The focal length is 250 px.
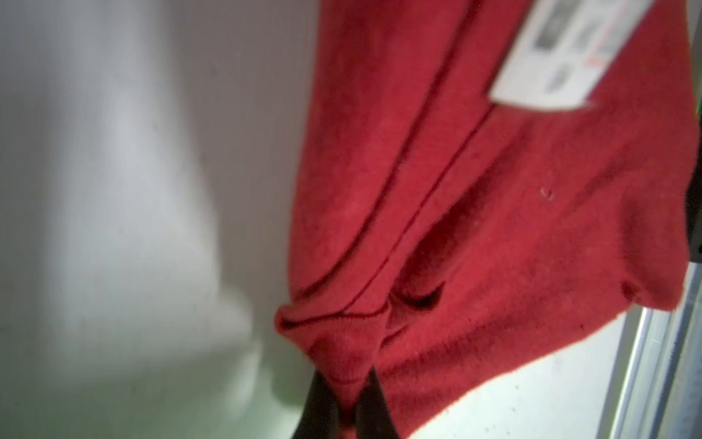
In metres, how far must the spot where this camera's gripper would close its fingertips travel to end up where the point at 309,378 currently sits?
0.025

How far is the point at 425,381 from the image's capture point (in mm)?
114

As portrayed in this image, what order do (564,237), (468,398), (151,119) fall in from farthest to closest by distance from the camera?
(468,398) > (564,237) > (151,119)

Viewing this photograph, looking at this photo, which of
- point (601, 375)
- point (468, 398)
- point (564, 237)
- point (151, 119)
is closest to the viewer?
point (151, 119)

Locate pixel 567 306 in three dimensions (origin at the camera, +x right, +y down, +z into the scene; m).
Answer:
(0.109, 0.042, 0.121)

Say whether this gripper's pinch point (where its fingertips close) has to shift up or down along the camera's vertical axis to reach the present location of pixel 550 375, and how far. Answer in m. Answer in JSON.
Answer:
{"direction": "down", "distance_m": 0.041}

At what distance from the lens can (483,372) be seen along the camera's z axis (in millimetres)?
119

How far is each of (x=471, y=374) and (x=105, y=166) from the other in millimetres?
156

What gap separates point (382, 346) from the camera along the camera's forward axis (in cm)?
10.4

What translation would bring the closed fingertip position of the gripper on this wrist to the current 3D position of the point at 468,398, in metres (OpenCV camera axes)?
(0.066, 0.043, 0.038)

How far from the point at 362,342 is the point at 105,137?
0.092 metres

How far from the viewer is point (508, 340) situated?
0.117m

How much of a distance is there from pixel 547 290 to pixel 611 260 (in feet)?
0.109

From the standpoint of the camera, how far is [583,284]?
0.118 m

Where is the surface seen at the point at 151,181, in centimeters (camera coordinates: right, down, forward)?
(-5.3, -0.8, 6.6)

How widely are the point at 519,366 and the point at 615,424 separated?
156 millimetres

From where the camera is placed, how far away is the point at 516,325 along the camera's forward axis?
0.382 ft

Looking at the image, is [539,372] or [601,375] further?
[601,375]

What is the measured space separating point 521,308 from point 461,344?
0.105 ft

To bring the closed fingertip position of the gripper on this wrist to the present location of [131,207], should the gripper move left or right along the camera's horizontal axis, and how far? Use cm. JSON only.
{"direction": "left", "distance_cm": 5.8}

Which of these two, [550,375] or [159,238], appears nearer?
[159,238]

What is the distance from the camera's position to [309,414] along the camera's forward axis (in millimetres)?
63

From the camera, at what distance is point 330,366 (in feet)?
0.246

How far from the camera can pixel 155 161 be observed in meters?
0.065

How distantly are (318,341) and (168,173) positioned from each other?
0.217 feet

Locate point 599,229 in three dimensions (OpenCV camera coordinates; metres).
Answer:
(0.108, 0.006, 0.105)

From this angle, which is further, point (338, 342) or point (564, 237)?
point (564, 237)
